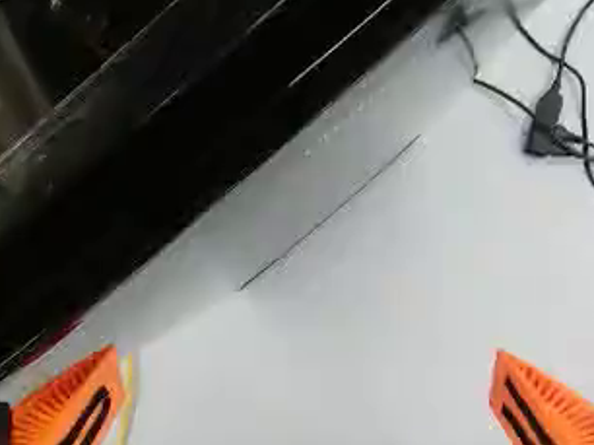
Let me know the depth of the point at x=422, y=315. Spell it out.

Eighty-nine centimetres.

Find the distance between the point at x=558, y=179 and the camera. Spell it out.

Ninety centimetres.

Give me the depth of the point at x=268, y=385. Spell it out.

Eighty-eight centimetres.

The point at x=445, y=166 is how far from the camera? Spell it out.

Ninety-one centimetres.

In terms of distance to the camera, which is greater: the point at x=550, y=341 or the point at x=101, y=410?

The point at x=550, y=341.

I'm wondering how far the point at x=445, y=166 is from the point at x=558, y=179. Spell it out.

Twenty-two centimetres.

